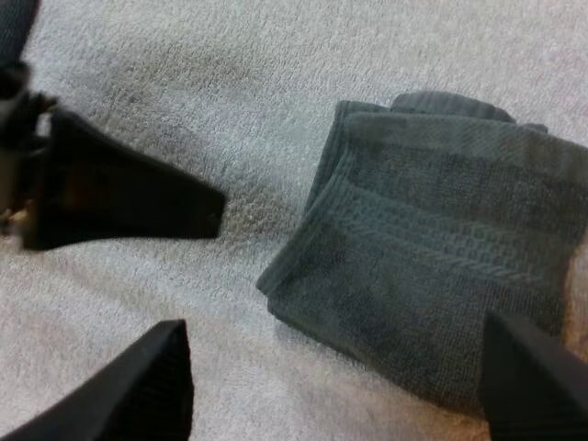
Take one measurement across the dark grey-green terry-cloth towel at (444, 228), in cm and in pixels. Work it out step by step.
Real size ≈ 16.4 cm
Endpoints: (380, 371), (499, 108)
Size in pixels = √((499 - 380)² + (371 - 108)²) = 289 px
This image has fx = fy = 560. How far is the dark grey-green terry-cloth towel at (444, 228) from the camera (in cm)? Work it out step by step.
Distance from the camera = focal length · real size / size in pixels = 560 · 16.4 / 289 = 31.8 cm
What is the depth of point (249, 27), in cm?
39.2
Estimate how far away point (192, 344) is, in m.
0.341
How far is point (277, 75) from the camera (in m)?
0.376
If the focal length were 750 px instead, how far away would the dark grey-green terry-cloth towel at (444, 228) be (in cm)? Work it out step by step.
Distance from the camera = focal length · real size / size in pixels = 750 · 16.4 / 289 = 42.6 cm
